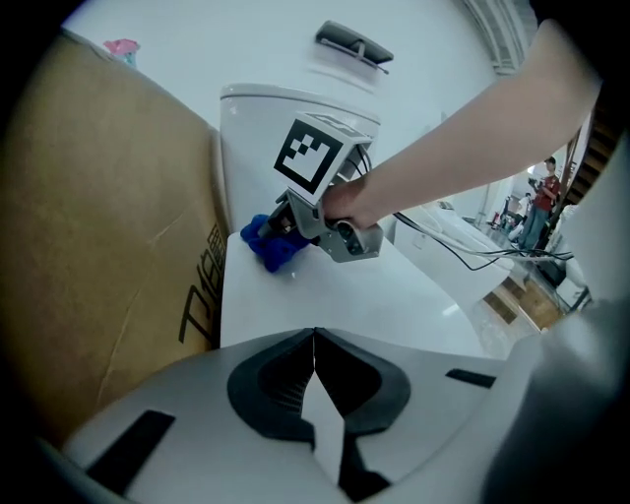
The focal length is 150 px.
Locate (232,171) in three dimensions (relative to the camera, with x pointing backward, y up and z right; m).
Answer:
(-0.248, 0.159, -0.158)

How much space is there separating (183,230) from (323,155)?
0.173 meters

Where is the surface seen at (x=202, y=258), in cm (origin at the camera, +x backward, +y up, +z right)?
(-18.9, -0.8, -16.3)

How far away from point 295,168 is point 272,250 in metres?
0.126

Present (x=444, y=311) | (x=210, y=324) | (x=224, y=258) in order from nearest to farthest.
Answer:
(x=210, y=324) < (x=444, y=311) < (x=224, y=258)

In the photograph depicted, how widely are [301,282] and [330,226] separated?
0.317ft

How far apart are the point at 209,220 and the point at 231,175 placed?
0.097 m

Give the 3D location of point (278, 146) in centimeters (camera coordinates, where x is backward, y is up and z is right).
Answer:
(-24.7, 20.6, -6.9)

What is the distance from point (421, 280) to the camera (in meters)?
0.258

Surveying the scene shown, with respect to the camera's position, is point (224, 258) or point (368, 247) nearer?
point (368, 247)

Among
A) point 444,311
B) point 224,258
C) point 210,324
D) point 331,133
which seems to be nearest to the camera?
point 331,133

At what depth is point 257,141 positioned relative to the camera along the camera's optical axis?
230 millimetres

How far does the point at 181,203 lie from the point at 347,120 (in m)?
0.345

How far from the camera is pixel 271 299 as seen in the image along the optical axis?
0.618 ft

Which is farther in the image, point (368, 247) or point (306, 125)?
point (368, 247)

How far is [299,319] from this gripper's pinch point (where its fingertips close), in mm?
75

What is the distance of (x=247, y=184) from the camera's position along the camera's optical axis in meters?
0.271

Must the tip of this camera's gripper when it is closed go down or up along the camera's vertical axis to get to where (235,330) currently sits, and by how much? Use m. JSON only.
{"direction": "down", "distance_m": 0.036}

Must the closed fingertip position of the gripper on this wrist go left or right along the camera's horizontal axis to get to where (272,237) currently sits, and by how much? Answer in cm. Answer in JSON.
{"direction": "left", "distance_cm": 6.9}

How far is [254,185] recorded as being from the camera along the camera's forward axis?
0.276 metres

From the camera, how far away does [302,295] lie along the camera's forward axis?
201mm

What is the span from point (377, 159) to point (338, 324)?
2.362ft

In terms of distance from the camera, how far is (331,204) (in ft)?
0.516

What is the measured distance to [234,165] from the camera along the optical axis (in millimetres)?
243

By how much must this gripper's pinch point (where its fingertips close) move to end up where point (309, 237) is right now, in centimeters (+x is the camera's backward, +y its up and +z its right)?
(-5.4, 7.0, -1.3)

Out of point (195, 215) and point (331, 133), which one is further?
point (195, 215)

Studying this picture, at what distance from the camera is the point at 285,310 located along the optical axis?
0.591 ft
